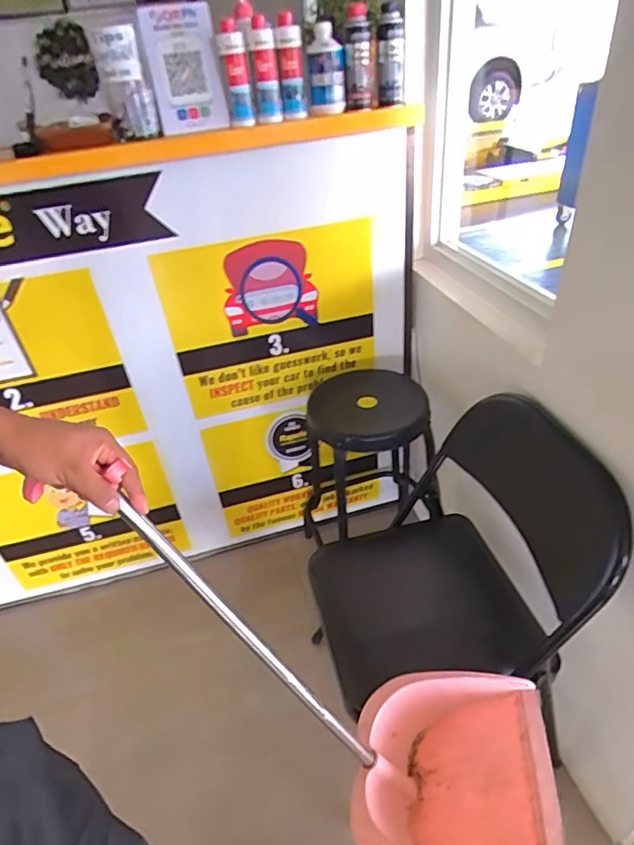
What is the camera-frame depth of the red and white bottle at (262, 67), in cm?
95.1
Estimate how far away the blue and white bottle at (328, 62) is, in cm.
94.4
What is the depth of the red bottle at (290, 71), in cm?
95.4
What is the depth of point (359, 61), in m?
0.929
